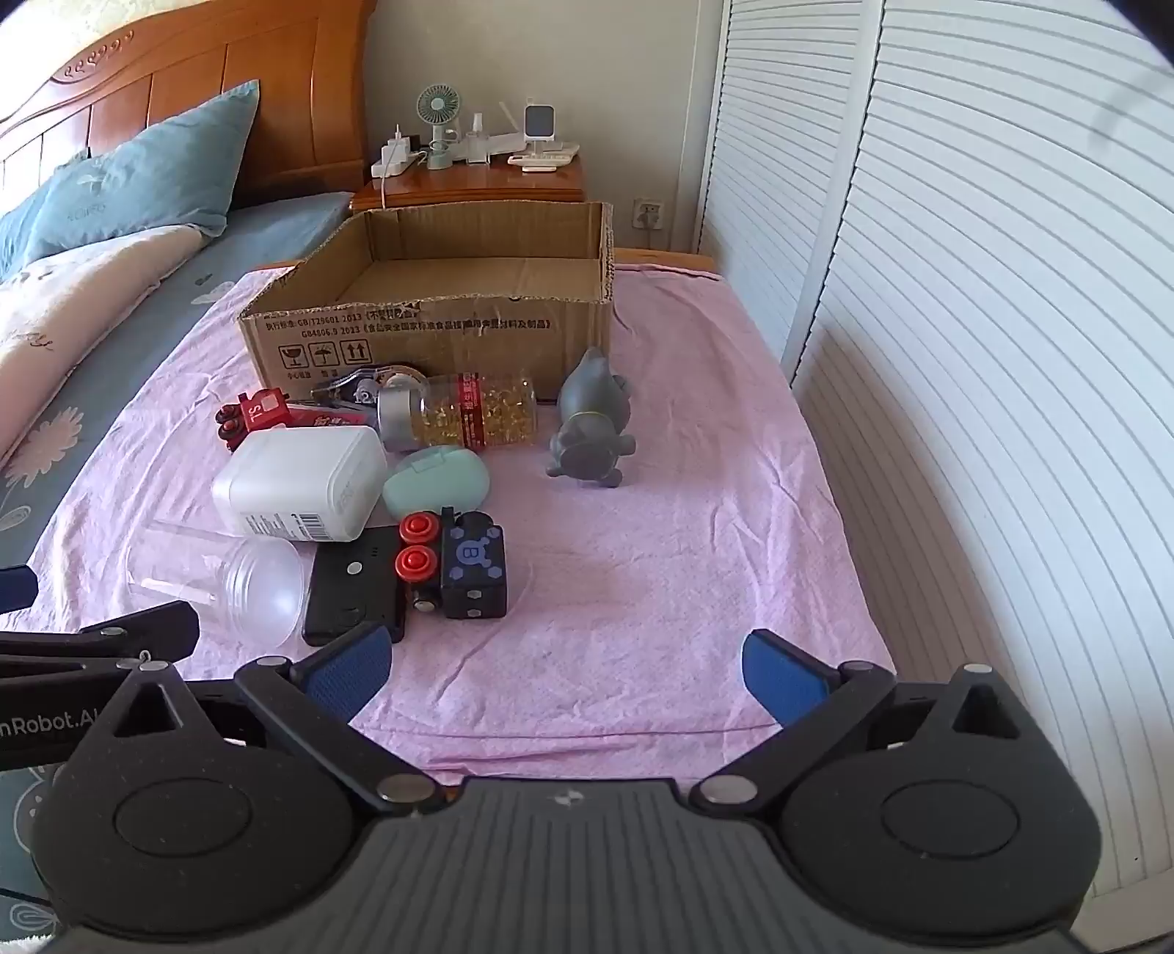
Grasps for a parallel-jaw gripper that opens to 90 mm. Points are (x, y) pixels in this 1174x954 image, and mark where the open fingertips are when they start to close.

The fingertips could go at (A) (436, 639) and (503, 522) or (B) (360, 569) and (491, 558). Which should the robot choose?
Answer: A

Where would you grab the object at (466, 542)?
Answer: [[386, 576], [528, 565]]

